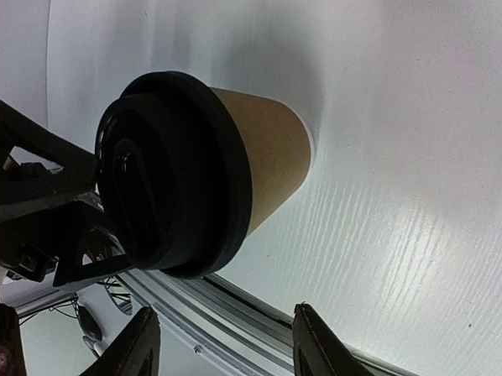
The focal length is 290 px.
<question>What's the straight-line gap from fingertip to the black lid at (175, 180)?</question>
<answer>2.1 inches</answer>
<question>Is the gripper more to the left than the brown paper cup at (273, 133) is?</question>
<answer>yep</answer>
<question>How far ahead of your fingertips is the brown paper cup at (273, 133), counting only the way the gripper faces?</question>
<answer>2.3 inches</answer>
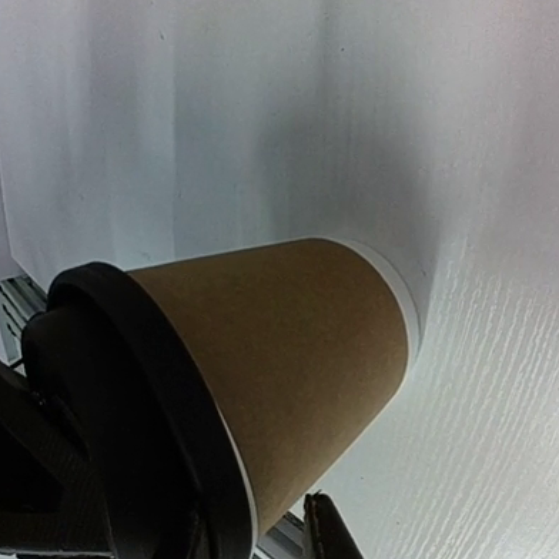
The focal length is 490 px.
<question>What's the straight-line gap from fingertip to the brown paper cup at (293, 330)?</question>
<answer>1.7 inches</answer>
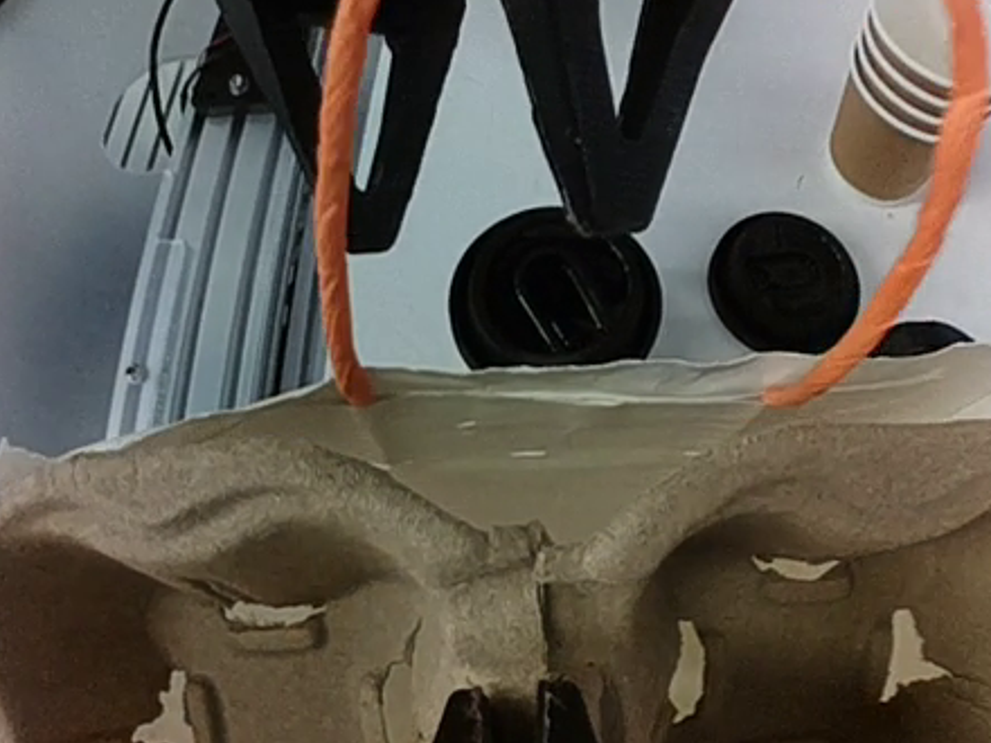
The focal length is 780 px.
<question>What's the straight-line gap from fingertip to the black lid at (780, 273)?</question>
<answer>14.1 inches</answer>
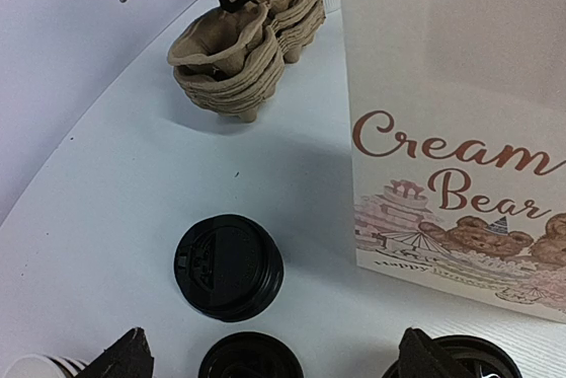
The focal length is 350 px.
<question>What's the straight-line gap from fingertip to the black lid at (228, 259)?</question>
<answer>7.3 inches</answer>
